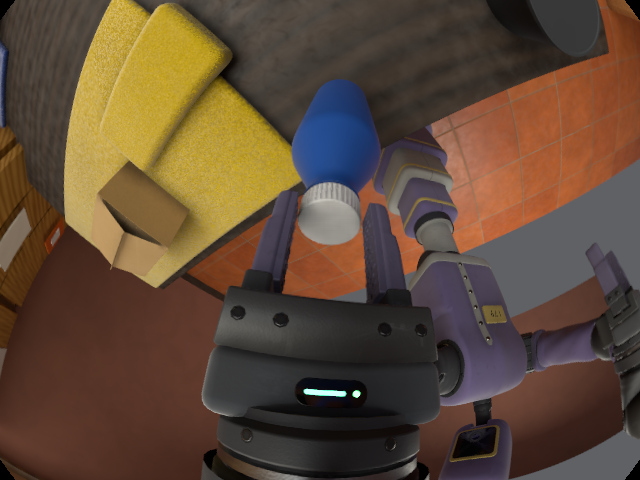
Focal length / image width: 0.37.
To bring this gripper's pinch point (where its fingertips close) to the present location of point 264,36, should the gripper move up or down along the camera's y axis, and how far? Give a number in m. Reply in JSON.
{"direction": "up", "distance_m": 0.314}

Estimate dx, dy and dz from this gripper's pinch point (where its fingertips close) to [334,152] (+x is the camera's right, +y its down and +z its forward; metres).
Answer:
(0.003, -0.039, 0.016)

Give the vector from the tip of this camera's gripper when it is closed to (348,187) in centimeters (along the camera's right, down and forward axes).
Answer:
(1.0, -1.2, 0.3)

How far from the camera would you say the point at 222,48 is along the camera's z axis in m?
0.25

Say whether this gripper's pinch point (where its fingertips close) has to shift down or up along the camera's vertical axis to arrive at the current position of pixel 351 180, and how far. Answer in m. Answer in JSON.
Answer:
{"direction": "up", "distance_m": 0.020}

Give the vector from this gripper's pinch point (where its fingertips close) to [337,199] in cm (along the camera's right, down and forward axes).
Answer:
(0.2, -0.3, -1.0)

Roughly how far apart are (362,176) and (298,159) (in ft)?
0.16

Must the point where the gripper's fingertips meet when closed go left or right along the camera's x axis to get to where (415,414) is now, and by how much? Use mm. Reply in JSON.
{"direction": "right", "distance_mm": 20}

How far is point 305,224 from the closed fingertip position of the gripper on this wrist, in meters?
0.02

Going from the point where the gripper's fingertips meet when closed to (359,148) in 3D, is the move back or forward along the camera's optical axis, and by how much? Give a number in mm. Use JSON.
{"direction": "forward", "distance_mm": 23}

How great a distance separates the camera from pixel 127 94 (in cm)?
27.1

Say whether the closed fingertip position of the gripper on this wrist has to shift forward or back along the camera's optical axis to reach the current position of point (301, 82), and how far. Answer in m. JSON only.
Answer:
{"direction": "forward", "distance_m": 0.208}

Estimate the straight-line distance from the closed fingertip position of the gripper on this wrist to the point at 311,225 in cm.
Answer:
1.5

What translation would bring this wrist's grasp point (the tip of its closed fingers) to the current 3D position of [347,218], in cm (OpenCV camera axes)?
(0.8, 0.6, -0.3)

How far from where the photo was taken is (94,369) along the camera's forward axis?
1185mm

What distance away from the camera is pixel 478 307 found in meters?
0.37

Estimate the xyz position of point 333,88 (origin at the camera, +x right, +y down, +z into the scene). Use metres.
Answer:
(0.015, -0.171, 0.225)

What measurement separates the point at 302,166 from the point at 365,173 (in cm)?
4.5

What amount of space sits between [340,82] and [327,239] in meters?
0.23

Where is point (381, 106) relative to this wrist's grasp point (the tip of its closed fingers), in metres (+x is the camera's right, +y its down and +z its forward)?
(0.103, -0.220, 0.231)
